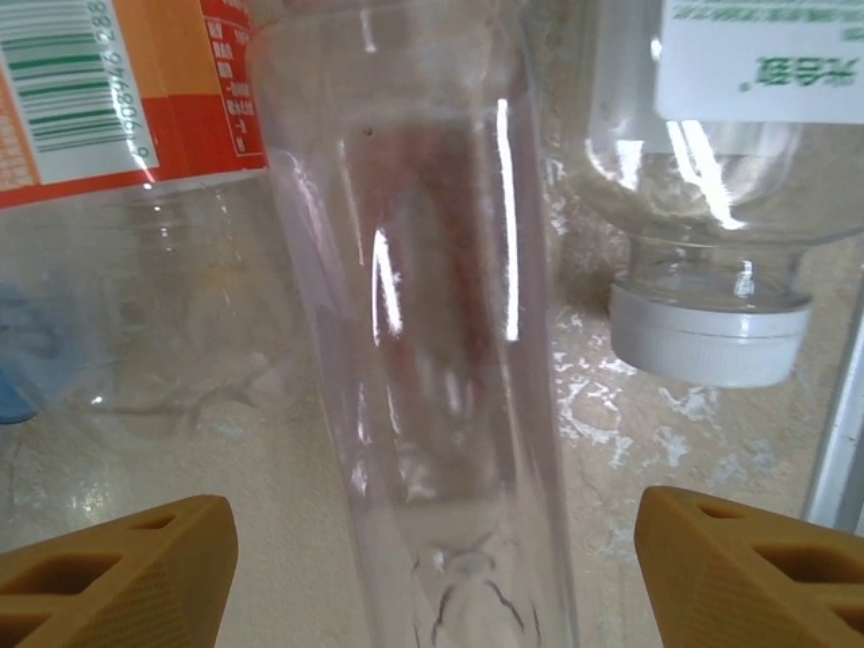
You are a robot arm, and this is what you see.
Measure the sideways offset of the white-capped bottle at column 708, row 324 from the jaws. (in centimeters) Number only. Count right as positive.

5.5

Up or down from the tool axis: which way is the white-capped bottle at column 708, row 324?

up

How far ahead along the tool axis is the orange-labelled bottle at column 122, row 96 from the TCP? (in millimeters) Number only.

14

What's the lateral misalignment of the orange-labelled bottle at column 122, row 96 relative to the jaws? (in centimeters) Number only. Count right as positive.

-4.6

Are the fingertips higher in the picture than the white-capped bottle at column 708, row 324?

no

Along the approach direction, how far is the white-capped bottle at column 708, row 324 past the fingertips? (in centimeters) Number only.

2.5

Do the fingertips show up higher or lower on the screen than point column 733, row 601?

higher

